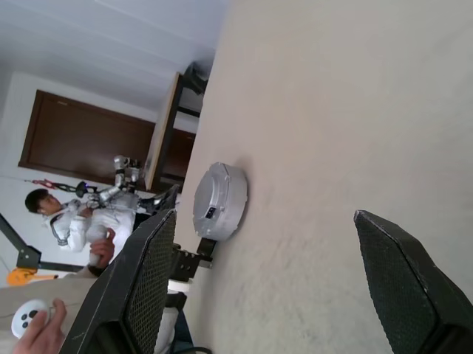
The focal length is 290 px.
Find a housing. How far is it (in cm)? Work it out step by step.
Pixel: (219, 200)
Opposite edges: (208, 238), (230, 166)
Size in the image = √((230 − 208)² + (238 − 166)²) = 75 px
True size ≈ 9.0 cm
Distance = focal length × true size / size in the image = 290 × 9.0 / 75 = 34.8 cm
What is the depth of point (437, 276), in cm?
6.9
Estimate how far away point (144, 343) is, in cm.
7.1
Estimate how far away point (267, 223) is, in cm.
27.9
